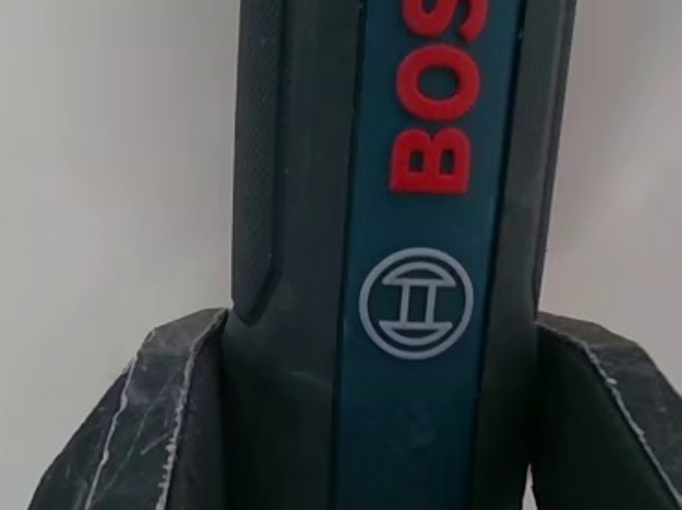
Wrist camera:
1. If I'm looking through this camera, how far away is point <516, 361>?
Roughly 77 millimetres.
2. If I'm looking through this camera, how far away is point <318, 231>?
Roughly 70 millimetres.
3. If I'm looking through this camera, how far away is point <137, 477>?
Roughly 62 millimetres.
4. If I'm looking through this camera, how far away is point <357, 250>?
Roughly 70 millimetres.
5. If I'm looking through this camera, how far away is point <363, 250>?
Roughly 70 millimetres.
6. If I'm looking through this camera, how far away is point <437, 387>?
Roughly 74 millimetres.
